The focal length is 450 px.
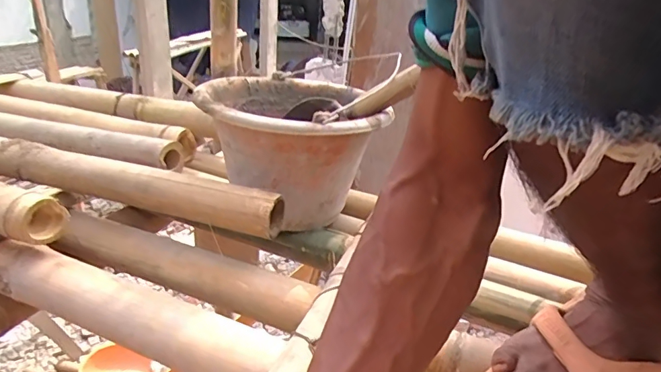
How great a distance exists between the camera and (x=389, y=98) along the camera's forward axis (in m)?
0.53

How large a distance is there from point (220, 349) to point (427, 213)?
0.22m

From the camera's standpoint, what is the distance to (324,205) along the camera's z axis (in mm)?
566

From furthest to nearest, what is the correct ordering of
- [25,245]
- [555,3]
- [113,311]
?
[25,245] → [113,311] → [555,3]

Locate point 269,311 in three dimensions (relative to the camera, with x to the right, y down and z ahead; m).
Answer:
(-0.063, 0.130, 0.463)

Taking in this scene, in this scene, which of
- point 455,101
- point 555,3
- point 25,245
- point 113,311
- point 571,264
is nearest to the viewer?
point 555,3

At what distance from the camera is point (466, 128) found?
0.28m

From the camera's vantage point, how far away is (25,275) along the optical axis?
17.91 inches

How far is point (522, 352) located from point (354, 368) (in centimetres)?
17.6

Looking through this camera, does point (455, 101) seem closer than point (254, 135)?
Yes

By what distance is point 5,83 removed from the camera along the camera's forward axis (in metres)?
0.83

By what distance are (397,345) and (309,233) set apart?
11.90 inches

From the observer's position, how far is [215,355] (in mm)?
389

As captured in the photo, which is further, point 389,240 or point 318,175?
point 318,175

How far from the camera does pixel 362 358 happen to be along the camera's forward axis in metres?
0.28

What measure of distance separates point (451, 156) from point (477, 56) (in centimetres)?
7.2

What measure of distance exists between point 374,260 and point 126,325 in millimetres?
262

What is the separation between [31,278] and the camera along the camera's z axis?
0.45 metres

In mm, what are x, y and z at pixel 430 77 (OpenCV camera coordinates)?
(61, -66, 273)

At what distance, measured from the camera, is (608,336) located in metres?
0.35

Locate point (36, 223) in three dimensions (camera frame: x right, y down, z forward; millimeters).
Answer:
(-307, 39, 465)

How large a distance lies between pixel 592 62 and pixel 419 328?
0.646 ft

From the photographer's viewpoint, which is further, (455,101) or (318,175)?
(318,175)
